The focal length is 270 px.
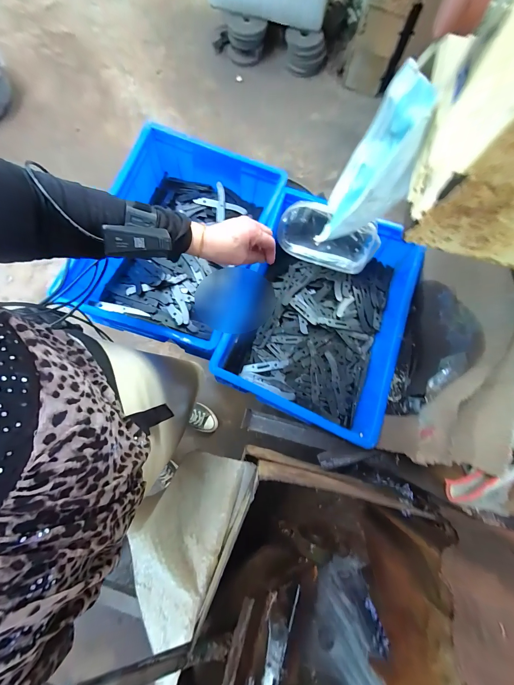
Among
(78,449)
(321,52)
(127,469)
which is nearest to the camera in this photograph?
(78,449)

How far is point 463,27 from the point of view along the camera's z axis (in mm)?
165

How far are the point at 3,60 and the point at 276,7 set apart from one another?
1379 mm

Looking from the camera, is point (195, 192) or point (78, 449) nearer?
point (78, 449)

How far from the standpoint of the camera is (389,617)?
0.38 metres

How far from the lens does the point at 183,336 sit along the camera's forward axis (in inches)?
17.99

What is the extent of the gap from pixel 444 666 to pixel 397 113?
52.9cm

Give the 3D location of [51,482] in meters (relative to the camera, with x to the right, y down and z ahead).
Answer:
(-0.121, 0.083, 0.161)

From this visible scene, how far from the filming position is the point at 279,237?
58.5 centimetres

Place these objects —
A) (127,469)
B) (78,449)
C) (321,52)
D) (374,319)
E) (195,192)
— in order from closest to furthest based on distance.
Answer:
(78,449)
(127,469)
(374,319)
(195,192)
(321,52)

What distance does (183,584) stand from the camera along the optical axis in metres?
0.42

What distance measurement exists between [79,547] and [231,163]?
637mm

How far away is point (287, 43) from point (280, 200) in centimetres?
156.3

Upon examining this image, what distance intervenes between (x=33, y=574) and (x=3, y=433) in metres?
0.08

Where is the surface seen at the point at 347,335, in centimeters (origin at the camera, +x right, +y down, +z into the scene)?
(18.6, -1.4, 55.6)

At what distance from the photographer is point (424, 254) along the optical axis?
19.48 inches

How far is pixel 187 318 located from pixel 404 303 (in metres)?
0.43

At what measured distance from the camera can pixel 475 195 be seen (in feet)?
0.54

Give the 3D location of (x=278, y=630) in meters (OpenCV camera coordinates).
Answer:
(0.025, 0.340, 0.321)

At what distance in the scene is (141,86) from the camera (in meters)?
1.42

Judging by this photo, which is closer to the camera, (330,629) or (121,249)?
(121,249)

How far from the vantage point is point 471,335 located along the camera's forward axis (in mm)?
354

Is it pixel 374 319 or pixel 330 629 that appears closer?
pixel 330 629
